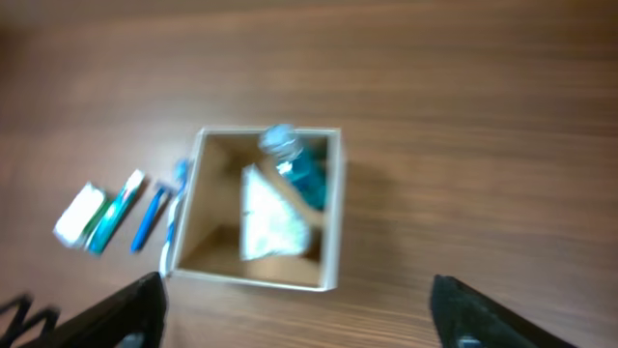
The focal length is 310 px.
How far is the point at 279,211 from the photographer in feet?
0.964

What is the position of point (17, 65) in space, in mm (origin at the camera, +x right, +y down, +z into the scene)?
(-653, -243, 704)

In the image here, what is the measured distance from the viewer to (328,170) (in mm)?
447

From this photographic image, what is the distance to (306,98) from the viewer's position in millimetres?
523

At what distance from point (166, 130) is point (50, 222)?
25.8 cm

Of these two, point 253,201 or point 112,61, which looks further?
point 112,61

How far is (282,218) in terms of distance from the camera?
299 millimetres

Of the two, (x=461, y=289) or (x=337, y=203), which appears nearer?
(x=461, y=289)

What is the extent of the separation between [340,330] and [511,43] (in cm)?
49.2

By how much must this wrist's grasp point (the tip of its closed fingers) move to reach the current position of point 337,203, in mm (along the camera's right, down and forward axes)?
(40, 4, 304)

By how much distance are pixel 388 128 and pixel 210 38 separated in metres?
0.392

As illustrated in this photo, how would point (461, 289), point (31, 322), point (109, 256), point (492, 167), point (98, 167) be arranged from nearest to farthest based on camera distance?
point (461, 289) < point (31, 322) < point (492, 167) < point (109, 256) < point (98, 167)

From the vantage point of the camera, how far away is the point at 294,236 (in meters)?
0.327

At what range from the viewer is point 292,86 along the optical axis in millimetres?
536

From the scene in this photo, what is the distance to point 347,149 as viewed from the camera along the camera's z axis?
479mm

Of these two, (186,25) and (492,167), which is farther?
(186,25)

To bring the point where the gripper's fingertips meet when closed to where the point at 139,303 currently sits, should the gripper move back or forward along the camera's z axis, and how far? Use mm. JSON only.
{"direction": "back", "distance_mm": 17}

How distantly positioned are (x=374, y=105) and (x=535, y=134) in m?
0.226

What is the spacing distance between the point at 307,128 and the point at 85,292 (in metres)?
0.436

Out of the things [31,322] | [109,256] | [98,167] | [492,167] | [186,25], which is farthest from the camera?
[186,25]

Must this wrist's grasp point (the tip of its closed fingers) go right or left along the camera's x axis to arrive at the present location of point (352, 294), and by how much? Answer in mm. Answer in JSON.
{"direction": "right", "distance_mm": 62}

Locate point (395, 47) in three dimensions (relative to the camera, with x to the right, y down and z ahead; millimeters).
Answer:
(148, -208, 519)

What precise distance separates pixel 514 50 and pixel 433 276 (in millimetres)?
364

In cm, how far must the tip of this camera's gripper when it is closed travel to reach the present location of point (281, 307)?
36.3

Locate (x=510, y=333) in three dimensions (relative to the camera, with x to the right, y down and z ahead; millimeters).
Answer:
(40, 32, 61)

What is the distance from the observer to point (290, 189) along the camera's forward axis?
0.475 metres

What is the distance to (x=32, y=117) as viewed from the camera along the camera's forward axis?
0.640 metres
